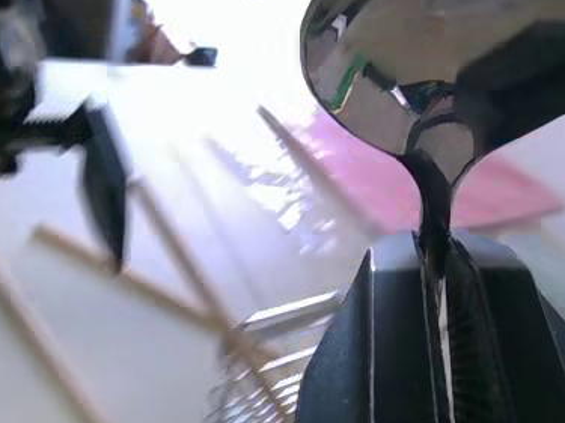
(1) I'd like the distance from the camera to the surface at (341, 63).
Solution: 3.9 in.
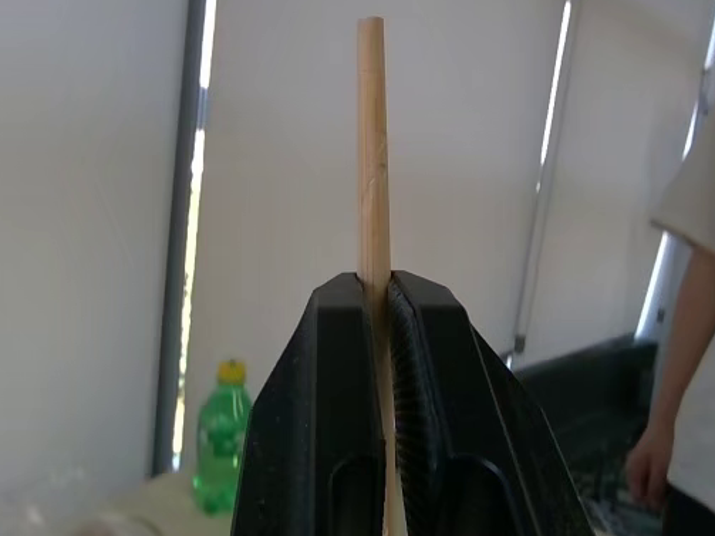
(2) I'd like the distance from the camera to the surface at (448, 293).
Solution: 3.3 in.
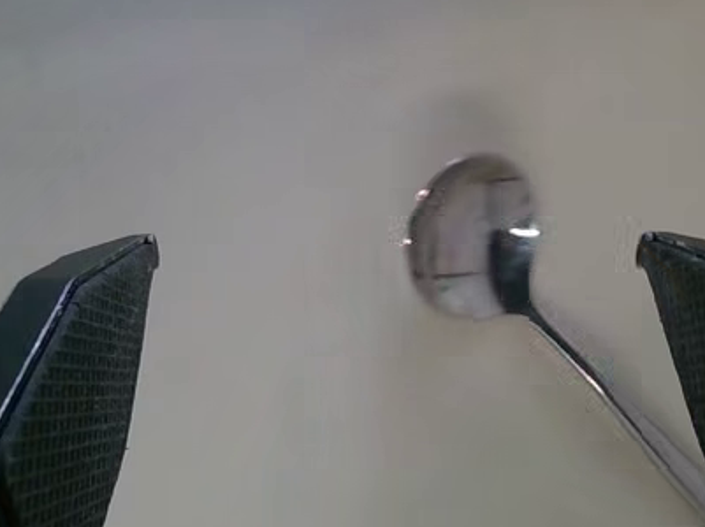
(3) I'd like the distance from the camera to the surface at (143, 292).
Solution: 3.8 in.
